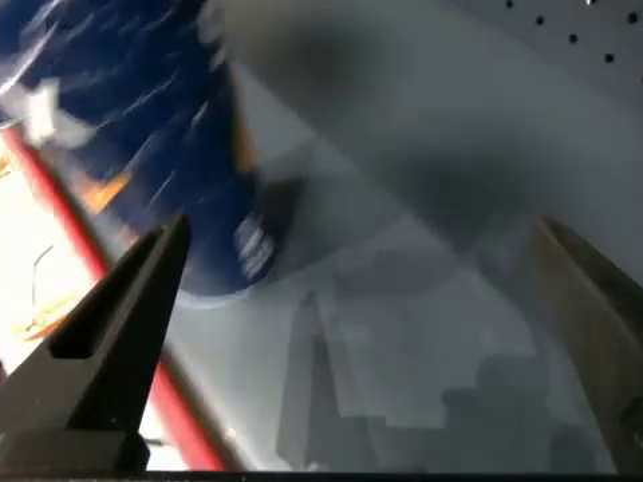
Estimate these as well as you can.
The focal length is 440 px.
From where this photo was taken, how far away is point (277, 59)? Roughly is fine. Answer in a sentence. From where the picture was taken, point (277, 59) is about 319 mm away.
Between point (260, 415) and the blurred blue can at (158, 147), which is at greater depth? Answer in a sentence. Out of point (260, 415) and the blurred blue can at (158, 147), the one further from the camera is point (260, 415).
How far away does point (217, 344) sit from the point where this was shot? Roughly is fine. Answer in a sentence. Point (217, 344) has a depth from the camera of 215 mm.
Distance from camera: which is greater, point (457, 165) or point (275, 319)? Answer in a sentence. Between point (275, 319) and point (457, 165), the one that lies farther from the camera is point (457, 165).
